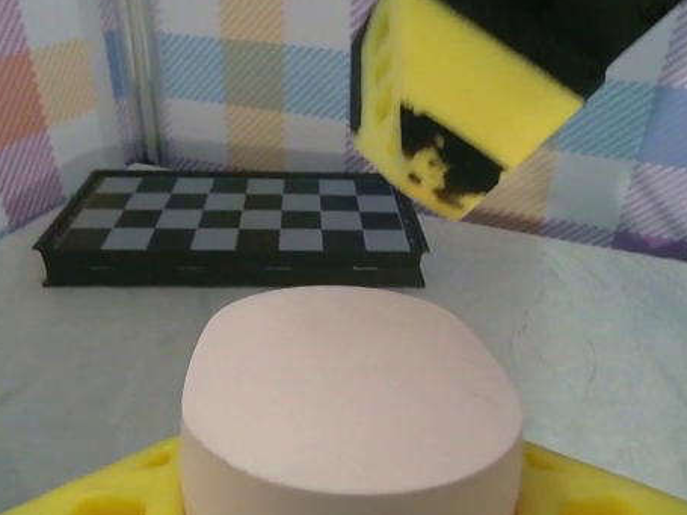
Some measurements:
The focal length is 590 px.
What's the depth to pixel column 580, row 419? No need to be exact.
Pixel column 580, row 419 sits 428 millimeters from the camera.
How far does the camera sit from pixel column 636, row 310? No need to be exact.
From the lens, pixel column 636, row 310 is about 548 millimeters away.
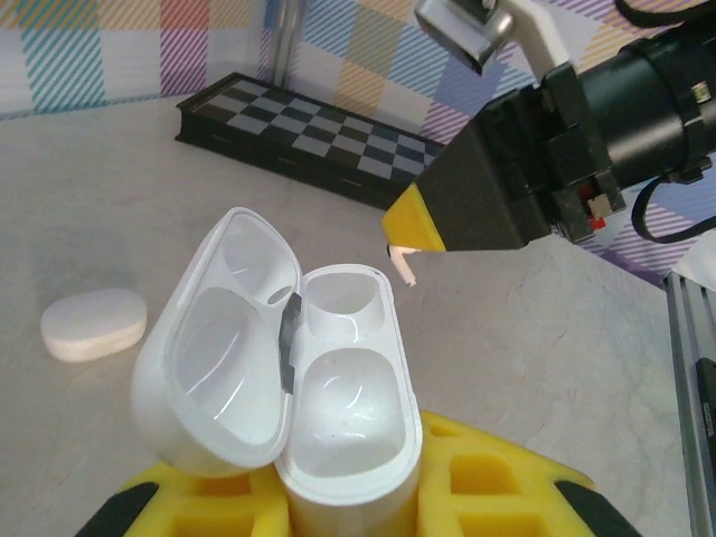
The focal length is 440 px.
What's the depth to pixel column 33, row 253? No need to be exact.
Pixel column 33, row 253 sits 328 millimeters from the camera.
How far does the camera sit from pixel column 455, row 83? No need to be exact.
From the lens, pixel column 455, row 83 is about 688 millimeters away.
